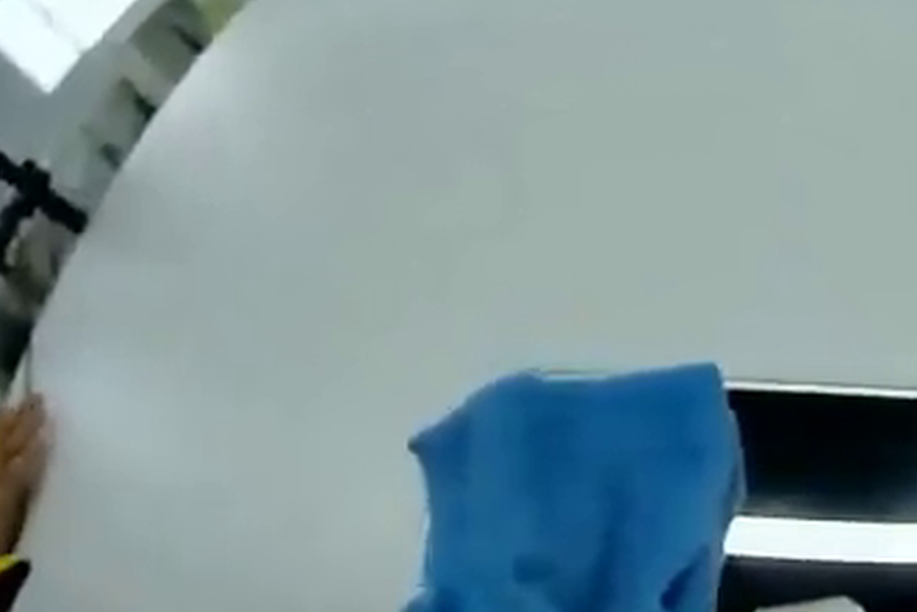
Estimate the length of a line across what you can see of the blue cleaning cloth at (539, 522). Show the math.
Physical span ≈ 6.2 cm
Edges: (429, 518), (725, 530)
Span in the image = √((725 − 429)² + (530 − 518)²) = 296 px
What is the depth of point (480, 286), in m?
0.206
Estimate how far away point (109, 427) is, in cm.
29.8
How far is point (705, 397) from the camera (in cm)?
12.1
